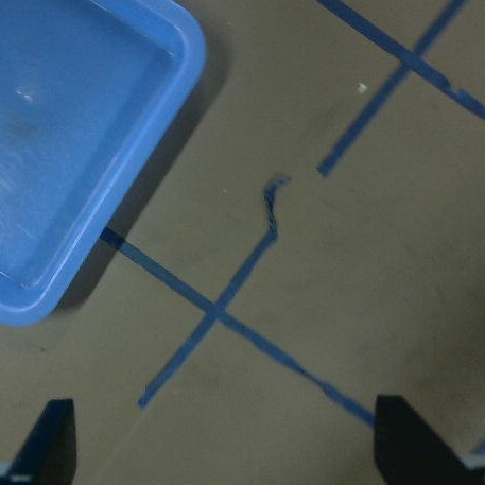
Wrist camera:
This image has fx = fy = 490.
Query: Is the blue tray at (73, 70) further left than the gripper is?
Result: yep
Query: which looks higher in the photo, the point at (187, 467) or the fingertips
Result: the fingertips
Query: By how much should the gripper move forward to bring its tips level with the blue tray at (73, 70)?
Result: about 0.233m
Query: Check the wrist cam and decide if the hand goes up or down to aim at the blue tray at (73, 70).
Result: up
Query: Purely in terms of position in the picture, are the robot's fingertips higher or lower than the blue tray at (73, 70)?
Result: lower
